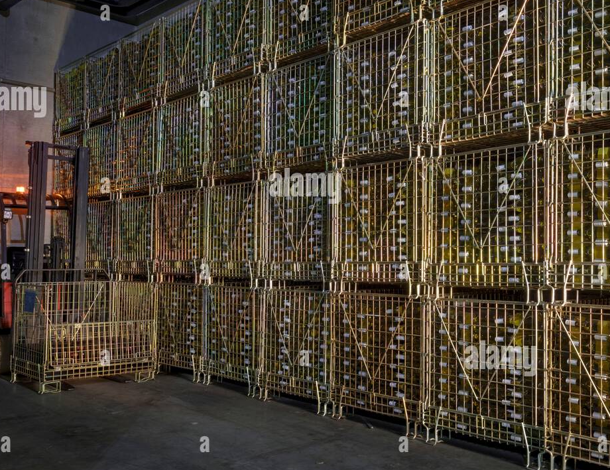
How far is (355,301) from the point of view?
8810 millimetres

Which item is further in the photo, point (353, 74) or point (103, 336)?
point (103, 336)

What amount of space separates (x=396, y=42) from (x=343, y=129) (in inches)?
55.3

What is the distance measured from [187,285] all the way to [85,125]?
227 inches

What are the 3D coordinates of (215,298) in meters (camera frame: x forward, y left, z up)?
(11.25, 1.56, -1.10)

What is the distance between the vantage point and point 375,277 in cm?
854

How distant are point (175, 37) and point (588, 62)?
8502 millimetres

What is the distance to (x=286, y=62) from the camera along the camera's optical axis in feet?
33.7

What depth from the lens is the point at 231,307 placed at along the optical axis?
10952mm

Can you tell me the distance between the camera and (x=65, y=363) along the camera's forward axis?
34.1ft

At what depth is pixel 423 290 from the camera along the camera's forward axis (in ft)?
25.9

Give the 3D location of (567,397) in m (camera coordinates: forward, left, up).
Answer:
(6.56, -2.64, -1.63)

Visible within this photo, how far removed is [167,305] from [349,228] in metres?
4.94

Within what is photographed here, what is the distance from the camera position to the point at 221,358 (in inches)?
437

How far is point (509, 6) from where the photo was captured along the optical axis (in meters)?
7.24

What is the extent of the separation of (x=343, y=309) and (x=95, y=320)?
222 inches

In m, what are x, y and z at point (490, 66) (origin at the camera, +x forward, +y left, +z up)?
(7.37, -2.14, 1.94)

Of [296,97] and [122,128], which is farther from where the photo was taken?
[122,128]

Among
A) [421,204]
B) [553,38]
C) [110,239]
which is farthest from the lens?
[110,239]

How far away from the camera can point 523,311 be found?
6.97 metres

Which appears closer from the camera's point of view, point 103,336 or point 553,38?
point 553,38

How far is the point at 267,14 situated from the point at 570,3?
5193 millimetres

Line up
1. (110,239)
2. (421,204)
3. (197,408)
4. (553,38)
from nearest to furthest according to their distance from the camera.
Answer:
(553,38)
(421,204)
(197,408)
(110,239)
